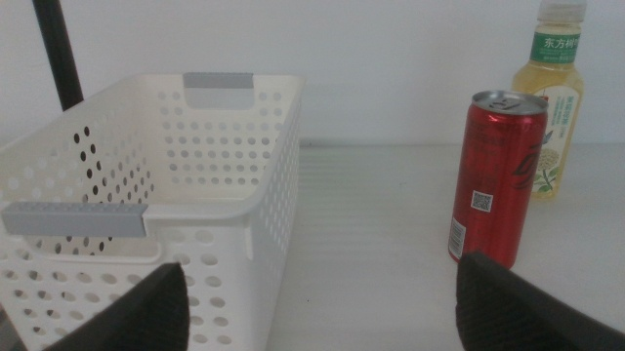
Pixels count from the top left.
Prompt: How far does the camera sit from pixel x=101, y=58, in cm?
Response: about 58.7 cm

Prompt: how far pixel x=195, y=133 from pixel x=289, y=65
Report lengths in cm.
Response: about 18.0 cm

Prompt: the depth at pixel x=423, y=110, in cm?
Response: about 61.5 cm

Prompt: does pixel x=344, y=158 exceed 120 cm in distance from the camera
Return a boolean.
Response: false

